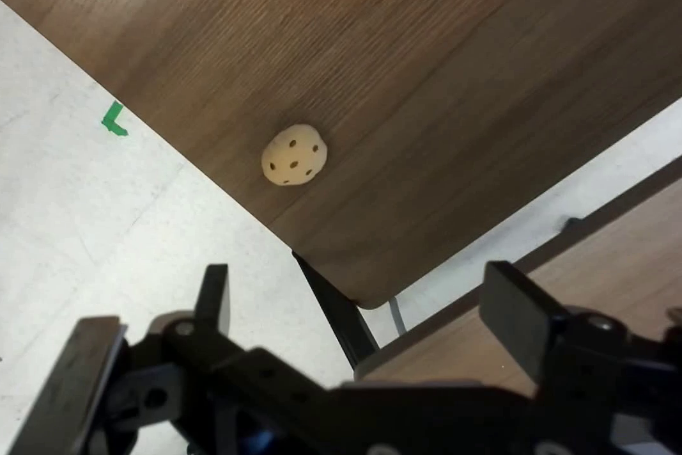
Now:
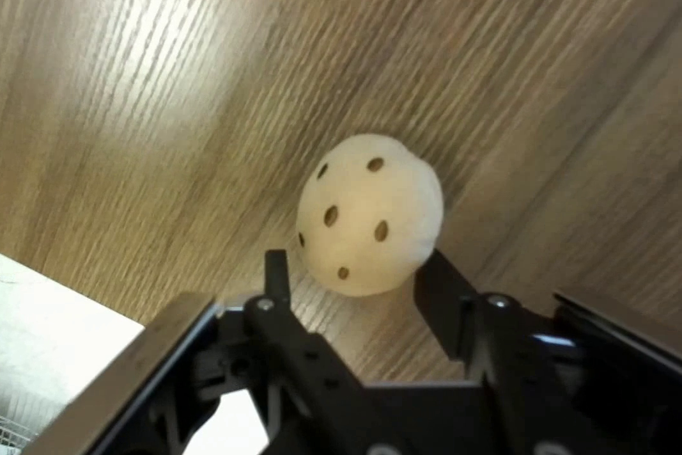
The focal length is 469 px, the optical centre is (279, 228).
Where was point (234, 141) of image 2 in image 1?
[259, 62]
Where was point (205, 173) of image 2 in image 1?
[240, 74]
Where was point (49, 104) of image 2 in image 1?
[170, 17]
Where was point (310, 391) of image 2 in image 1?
on the gripper
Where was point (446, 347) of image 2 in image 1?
on the gripper
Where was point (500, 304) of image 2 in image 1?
on the gripper
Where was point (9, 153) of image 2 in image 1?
[137, 35]
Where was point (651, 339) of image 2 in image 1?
on the gripper
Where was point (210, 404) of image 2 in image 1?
on the gripper
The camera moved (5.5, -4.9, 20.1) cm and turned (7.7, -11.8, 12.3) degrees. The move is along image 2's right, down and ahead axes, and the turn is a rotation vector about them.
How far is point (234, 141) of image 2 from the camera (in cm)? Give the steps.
In image 1: (259, 62)
Lens distortion: small
Corrected for the turn = (259, 62) rotated by (-7.7, 11.8, -12.3) degrees = (327, 127)
Parallax in x = 327 - 234 = 93 px
Pixels from centre = 327 - 279 = 48 px
Depth = (focal length * move right - pixels from centre * move ahead) / parallax = (469 * 5.5 - 48 * 20.1) / 93 = (2579.5 - 964.8) / 93 = 1614.7 / 93 = 17.4 cm
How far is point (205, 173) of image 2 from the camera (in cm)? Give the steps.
In image 1: (240, 74)
Lens distortion: small
Corrected for the turn = (240, 74) rotated by (-7.7, 11.8, -12.3) degrees = (312, 142)
Parallax in x = 312 - 205 = 107 px
Pixels from centre = 312 - 279 = 33 px
Depth = (focal length * move right - pixels from centre * move ahead) / parallax = (469 * 5.5 - 33 * 20.1) / 107 = (2579.5 - 663.3) / 107 = 1916.2 / 107 = 17.9 cm
